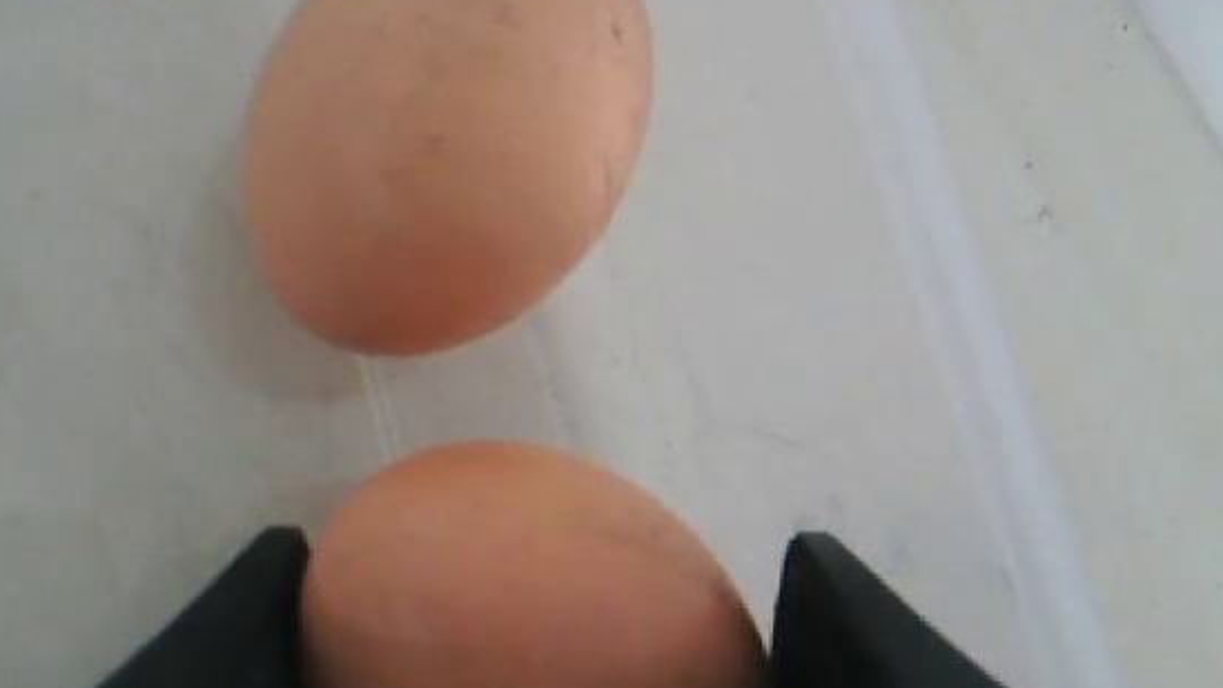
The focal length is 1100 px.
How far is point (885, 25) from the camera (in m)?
0.196
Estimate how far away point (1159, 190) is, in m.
0.218
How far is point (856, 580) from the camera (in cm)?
9.8
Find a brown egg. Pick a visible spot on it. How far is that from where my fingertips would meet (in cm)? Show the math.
Where the fingertips would meet: pixel (548, 610), depth ≈ 12.0 cm
Brown egg: pixel (535, 660), depth ≈ 9.3 cm
Forward = object depth − fingertip depth = 9.3 − 12.0 = -2.7 cm
Right of the fingertips ≈ -0.1 cm
Down from the fingertips ≈ -0.3 cm
Total distance = √(forward² + right² + down²) = √((-2.7)² + (-0.1)² + (-0.3)²) = 2.7 cm
